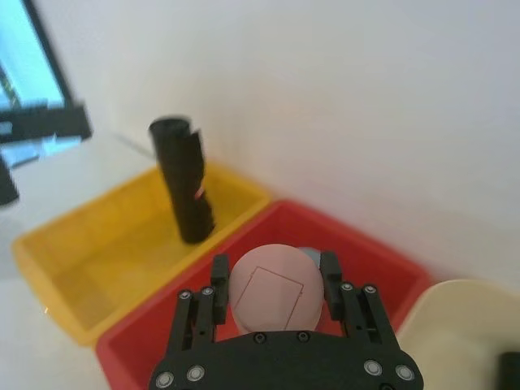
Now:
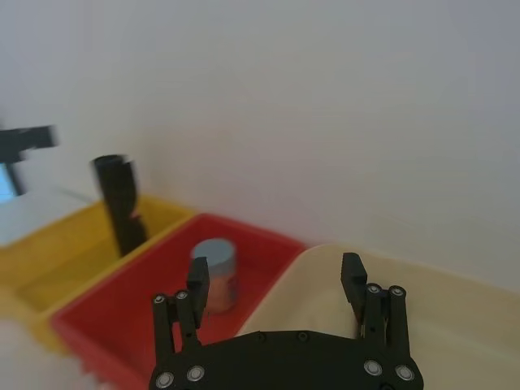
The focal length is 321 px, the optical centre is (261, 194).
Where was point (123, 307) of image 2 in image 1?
hidden
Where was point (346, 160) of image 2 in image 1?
out of view
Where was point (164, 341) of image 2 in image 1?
on the gripper
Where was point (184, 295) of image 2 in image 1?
on the gripper
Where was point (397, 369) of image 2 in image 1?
on the gripper
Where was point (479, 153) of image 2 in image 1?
out of view
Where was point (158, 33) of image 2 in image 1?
out of view
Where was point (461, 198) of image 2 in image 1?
out of view
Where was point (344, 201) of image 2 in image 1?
out of view
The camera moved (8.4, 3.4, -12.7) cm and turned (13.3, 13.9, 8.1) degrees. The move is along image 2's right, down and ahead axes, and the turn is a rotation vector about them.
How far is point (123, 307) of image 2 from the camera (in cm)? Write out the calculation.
Match in image 1: hidden, so can't triangulate
Estimated depth ≈ 42.0 cm
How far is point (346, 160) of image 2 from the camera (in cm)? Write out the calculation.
Match in image 1: out of view, so can't triangulate
Estimated depth ≈ 38.8 cm
